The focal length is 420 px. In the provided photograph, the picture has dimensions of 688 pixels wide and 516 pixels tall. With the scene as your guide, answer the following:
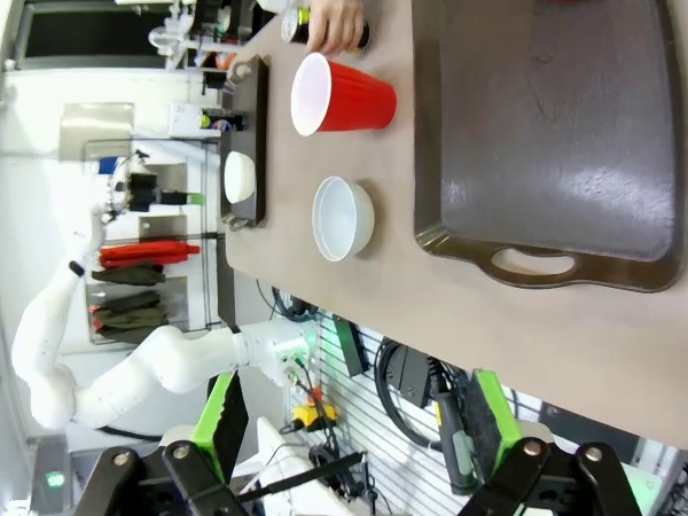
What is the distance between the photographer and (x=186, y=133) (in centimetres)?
344.5

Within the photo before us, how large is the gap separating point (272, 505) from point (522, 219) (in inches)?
53.53

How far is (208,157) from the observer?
3736 millimetres

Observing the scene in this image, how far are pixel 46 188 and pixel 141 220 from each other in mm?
992

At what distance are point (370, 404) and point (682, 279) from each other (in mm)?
715

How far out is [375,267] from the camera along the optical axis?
56.2 cm

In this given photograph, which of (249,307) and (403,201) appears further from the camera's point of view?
(249,307)

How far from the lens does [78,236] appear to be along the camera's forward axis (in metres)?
0.773

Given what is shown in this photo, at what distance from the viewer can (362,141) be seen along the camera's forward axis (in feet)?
1.848

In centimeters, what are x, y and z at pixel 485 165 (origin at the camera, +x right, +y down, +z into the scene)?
(13.8, -9.1, 38.5)

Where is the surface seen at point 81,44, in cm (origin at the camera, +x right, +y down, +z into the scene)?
(-218.8, -178.4, 266.1)

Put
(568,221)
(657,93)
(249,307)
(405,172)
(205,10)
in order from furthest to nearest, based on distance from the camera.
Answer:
(249,307)
(205,10)
(405,172)
(568,221)
(657,93)

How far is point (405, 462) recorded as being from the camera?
2.510 feet

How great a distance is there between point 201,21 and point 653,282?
274.7cm

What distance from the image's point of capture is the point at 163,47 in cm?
226.8

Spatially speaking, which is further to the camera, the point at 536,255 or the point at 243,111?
the point at 243,111

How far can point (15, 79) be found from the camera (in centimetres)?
246.5

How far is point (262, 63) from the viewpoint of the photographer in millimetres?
817

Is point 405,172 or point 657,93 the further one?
point 405,172

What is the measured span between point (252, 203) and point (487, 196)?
0.602 metres

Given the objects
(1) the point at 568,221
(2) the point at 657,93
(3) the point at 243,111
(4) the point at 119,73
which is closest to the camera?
(2) the point at 657,93

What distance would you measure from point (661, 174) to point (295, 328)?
36.52 inches

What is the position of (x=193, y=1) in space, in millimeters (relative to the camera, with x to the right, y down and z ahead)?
(-933, -1578, 2112)
